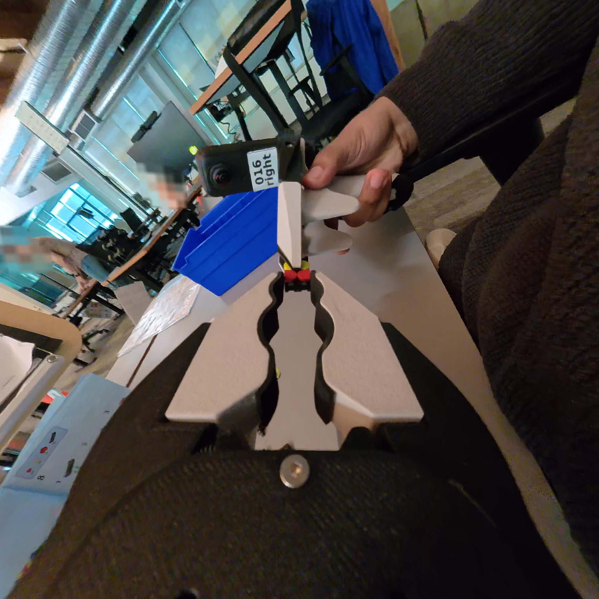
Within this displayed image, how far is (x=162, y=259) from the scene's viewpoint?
112.67 inches

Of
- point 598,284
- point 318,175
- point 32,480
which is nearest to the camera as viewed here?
point 598,284

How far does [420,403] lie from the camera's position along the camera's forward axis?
0.220ft

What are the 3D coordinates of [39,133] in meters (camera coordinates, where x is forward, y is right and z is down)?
(2.073, -2.148, -1.371)

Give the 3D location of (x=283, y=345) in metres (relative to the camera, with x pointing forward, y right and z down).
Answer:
(0.305, -0.020, 0.056)

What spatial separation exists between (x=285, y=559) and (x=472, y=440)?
48mm

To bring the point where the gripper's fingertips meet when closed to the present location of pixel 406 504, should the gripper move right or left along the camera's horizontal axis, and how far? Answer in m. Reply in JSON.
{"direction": "right", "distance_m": 0.019}

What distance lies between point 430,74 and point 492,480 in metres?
0.326

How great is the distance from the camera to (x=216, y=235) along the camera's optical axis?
425 mm

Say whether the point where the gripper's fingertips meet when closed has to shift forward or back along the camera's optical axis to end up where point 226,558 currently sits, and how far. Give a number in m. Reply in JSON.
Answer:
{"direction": "back", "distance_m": 0.113}

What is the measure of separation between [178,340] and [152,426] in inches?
19.27

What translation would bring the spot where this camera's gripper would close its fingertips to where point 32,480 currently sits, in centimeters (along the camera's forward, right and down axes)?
(14.3, -31.4, 22.8)

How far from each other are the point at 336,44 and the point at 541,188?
7.224ft

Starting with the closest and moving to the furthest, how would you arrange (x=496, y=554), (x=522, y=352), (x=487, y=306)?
(x=496, y=554) → (x=522, y=352) → (x=487, y=306)

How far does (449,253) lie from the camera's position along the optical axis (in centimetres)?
24.2

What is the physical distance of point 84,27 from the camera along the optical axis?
10.979 feet

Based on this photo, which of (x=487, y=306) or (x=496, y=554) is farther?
(x=487, y=306)

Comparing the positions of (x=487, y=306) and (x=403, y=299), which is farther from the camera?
(x=403, y=299)

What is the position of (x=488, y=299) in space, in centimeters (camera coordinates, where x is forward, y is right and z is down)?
(15.1, 11.3, 0.0)

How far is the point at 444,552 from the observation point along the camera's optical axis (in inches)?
1.59

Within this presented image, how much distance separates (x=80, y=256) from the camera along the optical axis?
124.26 inches

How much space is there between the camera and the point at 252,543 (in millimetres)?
41

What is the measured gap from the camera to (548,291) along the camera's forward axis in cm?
9.1

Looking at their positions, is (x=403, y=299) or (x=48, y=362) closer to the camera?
(x=403, y=299)

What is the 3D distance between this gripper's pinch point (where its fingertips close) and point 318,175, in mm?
91

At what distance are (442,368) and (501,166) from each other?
11.06 inches

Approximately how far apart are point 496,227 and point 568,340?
0.129 m
